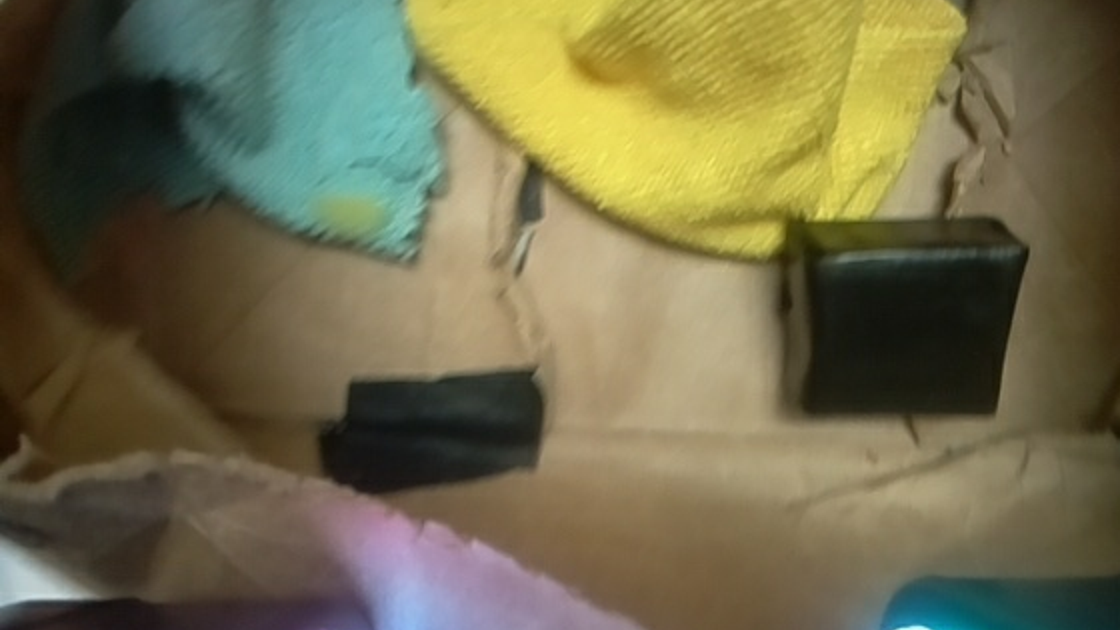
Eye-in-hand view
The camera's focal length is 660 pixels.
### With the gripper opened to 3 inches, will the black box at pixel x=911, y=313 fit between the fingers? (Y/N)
Y.

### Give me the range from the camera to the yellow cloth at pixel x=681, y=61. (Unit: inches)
Approx. 4.7 inches.

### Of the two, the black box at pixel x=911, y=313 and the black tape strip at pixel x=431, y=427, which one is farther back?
The black tape strip.

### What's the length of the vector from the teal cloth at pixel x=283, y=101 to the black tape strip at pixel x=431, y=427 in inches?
Approx. 3.1 inches.

